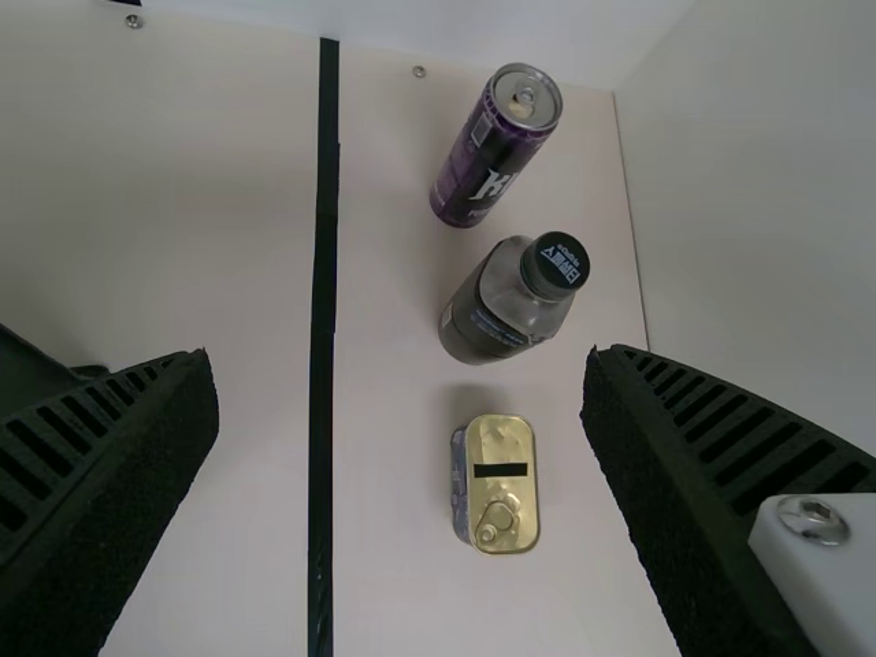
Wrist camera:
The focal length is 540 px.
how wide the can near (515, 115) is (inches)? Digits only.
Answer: 2.1
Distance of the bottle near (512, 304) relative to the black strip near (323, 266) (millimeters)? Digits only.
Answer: 182
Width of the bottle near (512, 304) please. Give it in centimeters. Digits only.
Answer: 6.8
